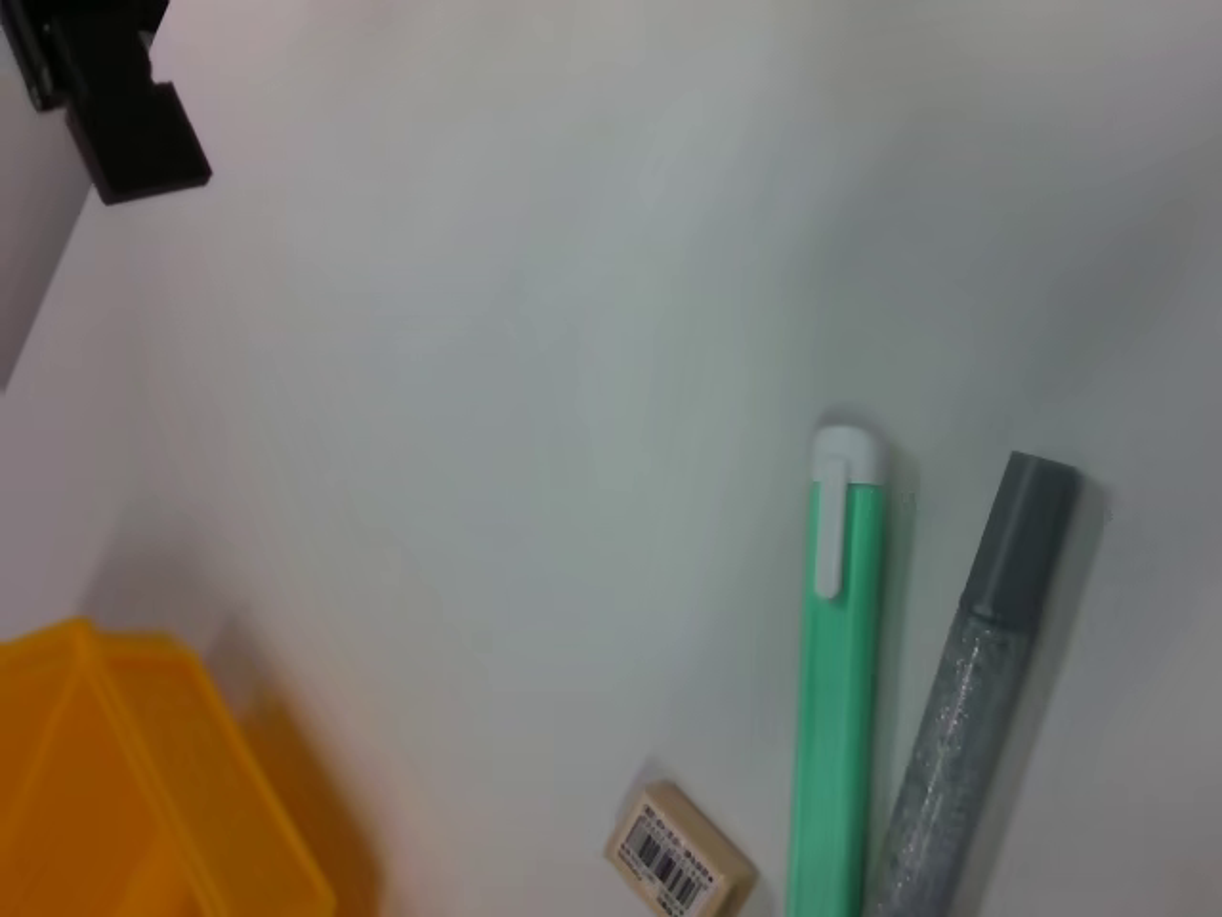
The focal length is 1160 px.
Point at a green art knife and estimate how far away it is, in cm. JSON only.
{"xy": [835, 690], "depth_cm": 24.6}
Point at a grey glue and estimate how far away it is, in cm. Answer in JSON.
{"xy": [972, 726], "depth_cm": 22.6}
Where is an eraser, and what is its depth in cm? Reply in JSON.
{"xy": [678, 858], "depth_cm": 26.7}
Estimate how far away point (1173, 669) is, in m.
0.21
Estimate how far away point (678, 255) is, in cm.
29.8
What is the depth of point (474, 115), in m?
0.35
